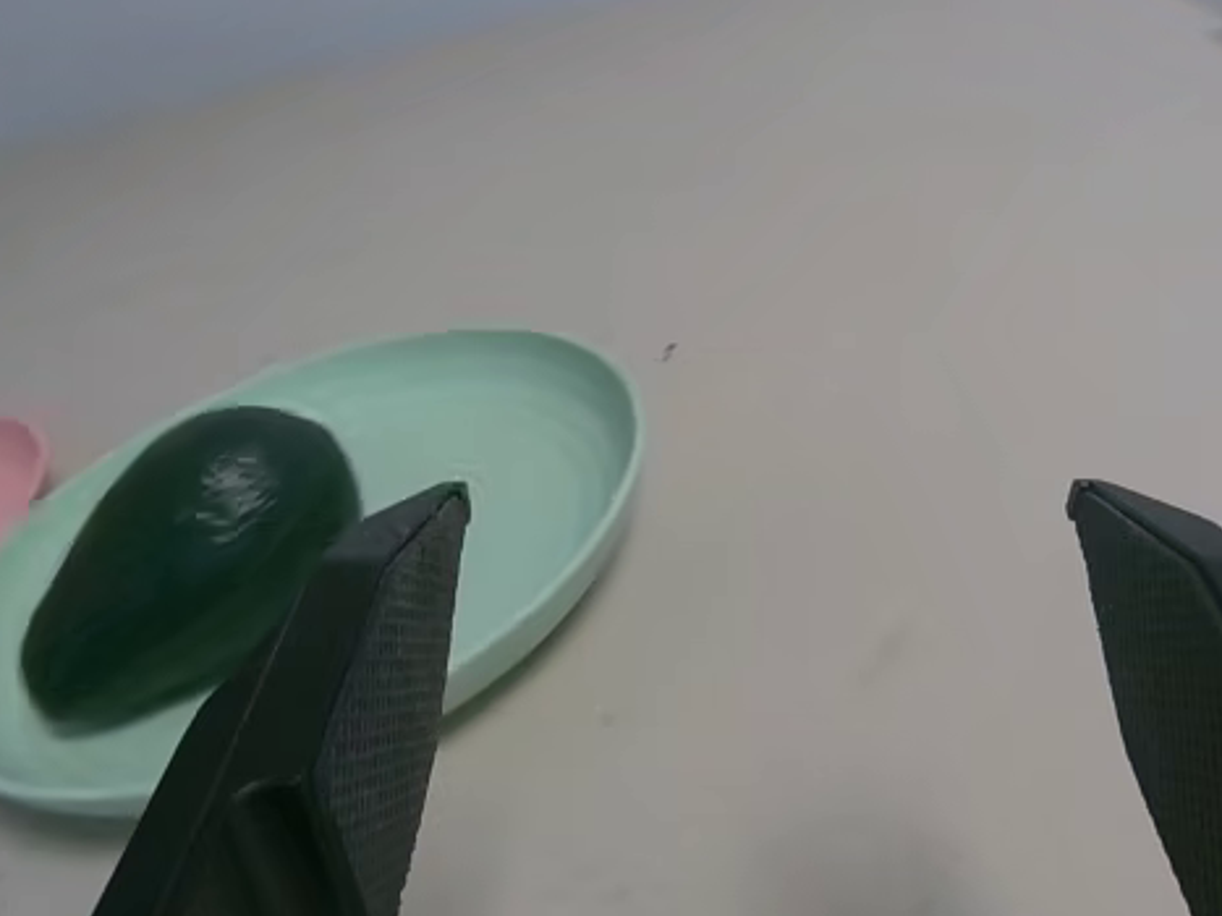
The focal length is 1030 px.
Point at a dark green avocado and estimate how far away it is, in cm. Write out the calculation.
Pixel: (194, 550)
Endpoints: (70, 724), (297, 416)
Apparent size = sqrt((297 - 70)^2 + (724 - 416)^2) = 383 px
Real size: about 9.0 cm
Depth = focal length * real size / apparent size = 1030 * 9.0 / 383 = 24.2 cm
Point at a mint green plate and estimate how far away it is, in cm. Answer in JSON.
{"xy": [527, 417], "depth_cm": 31.8}
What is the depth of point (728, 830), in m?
0.191
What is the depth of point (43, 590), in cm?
28.7
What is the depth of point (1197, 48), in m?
0.469
